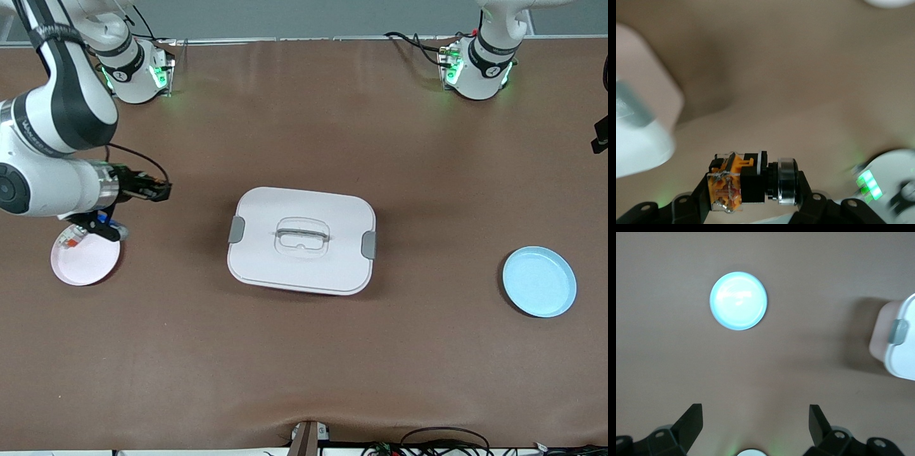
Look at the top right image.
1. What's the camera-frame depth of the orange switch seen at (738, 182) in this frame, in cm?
12.6 centimeters from the camera.
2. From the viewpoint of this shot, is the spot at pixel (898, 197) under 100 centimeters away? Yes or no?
yes
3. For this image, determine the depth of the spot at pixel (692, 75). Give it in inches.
The camera is 14.6 inches from the spot at pixel (692, 75).
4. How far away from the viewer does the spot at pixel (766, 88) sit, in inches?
Depth: 15.4 inches.
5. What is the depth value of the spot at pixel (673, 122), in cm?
I'd say 32.9 centimeters.
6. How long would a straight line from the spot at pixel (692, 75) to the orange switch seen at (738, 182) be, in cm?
The distance is about 30.6 centimeters.
